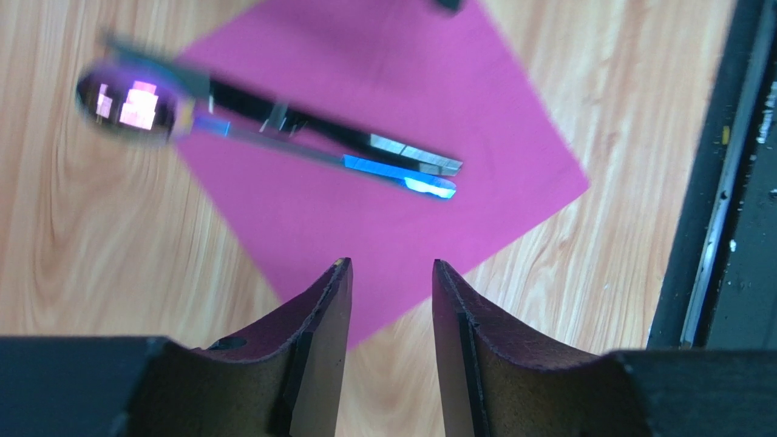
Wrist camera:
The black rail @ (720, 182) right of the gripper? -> Yes.
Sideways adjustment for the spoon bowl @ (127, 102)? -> Left by 13.7 centimetres.
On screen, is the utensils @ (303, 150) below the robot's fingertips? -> No.
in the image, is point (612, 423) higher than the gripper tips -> No.
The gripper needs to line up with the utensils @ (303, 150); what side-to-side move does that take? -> Left by 5.4 centimetres.
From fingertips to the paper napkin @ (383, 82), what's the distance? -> 13.5 centimetres.
